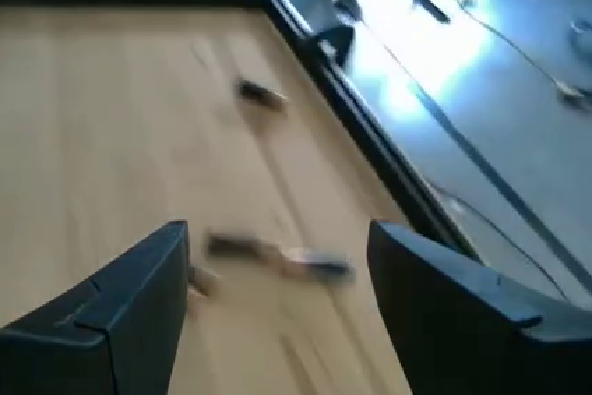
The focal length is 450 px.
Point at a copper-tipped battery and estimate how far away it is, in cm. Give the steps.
Location: (253, 91)
Endpoints: (236, 84), (285, 105)
Span in the image = √((285 − 236)² + (105 − 84)²) = 53 px
Real span ≈ 5.1 cm
Depth = focal length × real span / span in the image = 450 × 5.1 / 53 = 43.3 cm
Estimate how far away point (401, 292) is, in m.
0.087
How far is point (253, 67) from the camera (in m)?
0.474
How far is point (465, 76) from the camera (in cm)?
244.3
